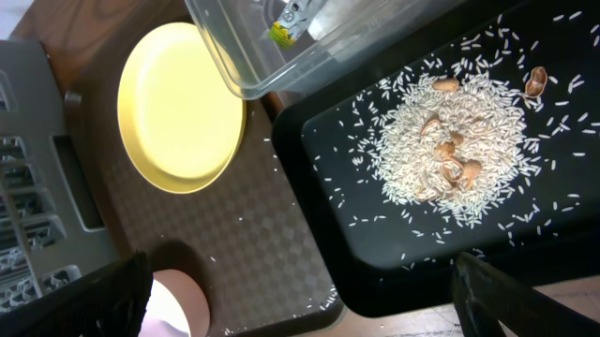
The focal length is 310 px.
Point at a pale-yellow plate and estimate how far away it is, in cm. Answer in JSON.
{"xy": [182, 113], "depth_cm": 35.0}
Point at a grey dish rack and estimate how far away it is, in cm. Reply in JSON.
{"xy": [57, 246], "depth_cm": 37.6}
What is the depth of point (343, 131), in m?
0.275
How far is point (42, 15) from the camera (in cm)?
45.2
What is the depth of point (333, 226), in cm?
28.5
